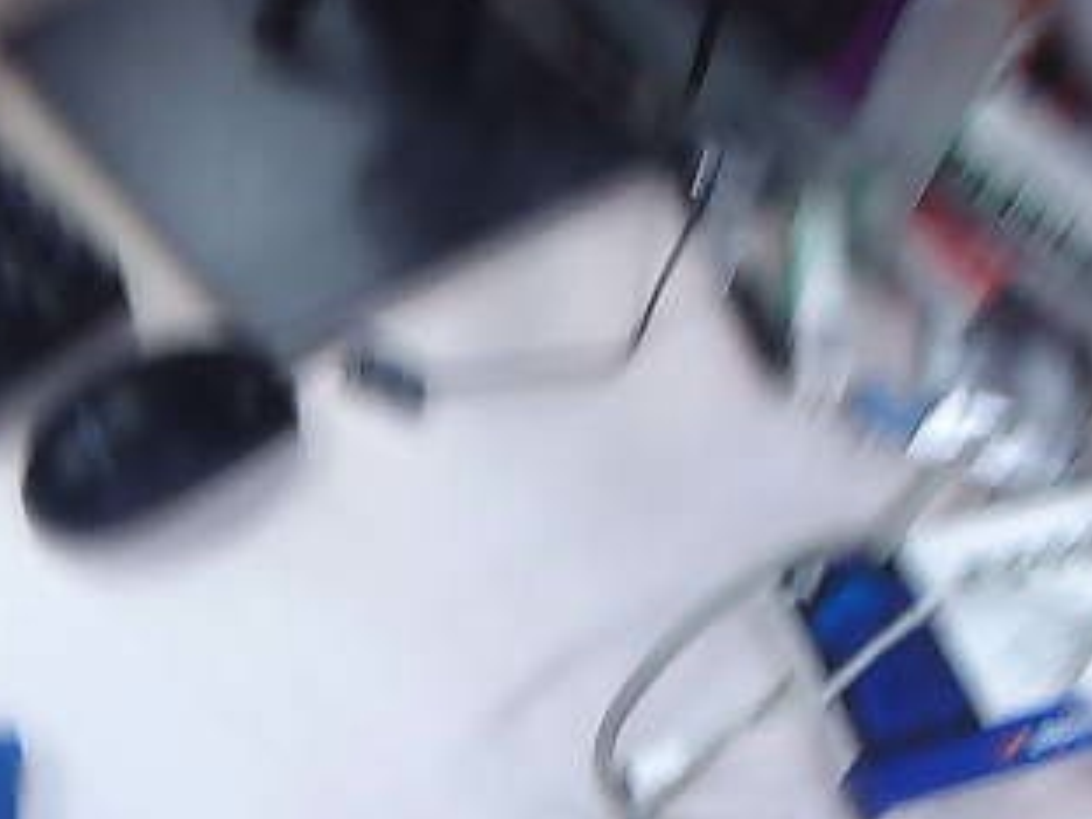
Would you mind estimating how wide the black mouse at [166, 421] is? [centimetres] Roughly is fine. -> 6cm.
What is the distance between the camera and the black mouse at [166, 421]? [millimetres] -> 595mm.
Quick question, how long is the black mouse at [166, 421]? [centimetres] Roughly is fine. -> 11cm.
